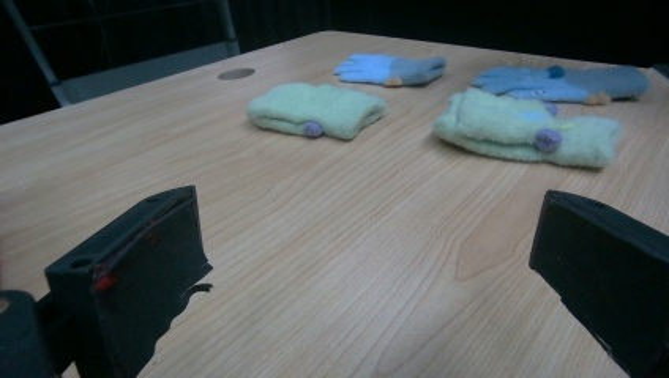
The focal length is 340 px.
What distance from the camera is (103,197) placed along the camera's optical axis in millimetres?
237

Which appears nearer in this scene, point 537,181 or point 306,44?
point 537,181

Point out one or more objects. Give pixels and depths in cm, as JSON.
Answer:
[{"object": "mitten", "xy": [319, 111], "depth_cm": 28.4}]

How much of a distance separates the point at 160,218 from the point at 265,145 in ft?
0.68

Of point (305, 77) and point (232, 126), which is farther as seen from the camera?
point (305, 77)

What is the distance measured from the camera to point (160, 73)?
1559 millimetres

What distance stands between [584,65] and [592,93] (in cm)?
12.1

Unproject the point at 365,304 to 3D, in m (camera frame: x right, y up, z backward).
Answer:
(0.014, -0.051, -0.149)

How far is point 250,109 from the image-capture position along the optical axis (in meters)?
0.30

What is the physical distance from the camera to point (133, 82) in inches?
59.13

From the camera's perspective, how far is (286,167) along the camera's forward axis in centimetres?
25.0

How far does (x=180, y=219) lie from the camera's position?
8.4 cm

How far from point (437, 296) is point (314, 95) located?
21.3 cm

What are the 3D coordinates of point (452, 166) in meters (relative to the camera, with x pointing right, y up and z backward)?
(0.082, 0.015, -0.233)

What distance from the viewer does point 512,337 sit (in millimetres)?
131

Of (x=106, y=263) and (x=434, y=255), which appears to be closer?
(x=106, y=263)

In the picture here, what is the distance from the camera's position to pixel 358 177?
9.13 inches
